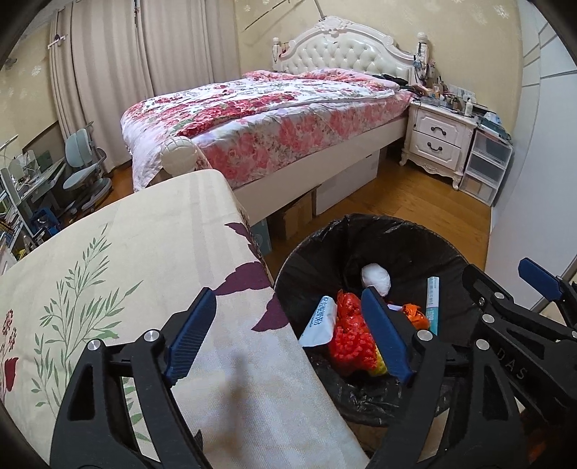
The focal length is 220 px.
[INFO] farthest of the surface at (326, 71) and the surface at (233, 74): surface at (233, 74)
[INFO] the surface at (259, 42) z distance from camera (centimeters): 225
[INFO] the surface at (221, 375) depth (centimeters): 11
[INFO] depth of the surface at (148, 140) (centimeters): 52
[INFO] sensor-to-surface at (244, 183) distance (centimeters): 68
